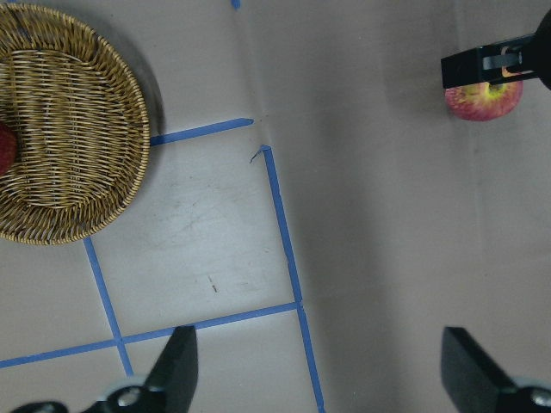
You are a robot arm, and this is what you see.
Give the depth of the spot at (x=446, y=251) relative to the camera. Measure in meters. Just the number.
0.508
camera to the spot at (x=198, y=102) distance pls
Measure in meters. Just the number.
0.456
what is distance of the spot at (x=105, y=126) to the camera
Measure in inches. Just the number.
17.8
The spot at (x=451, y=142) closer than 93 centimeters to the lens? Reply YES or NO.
YES
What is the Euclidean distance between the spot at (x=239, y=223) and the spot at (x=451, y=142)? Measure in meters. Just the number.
0.270
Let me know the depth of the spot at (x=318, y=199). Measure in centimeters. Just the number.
48.6
